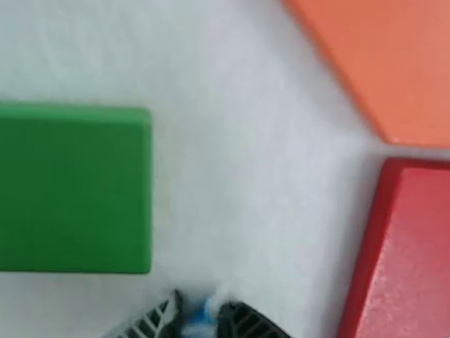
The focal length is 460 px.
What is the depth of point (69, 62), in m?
0.092
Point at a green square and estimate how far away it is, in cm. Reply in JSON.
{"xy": [62, 187], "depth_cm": 9.8}
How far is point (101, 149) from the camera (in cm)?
9.4
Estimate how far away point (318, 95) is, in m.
0.097
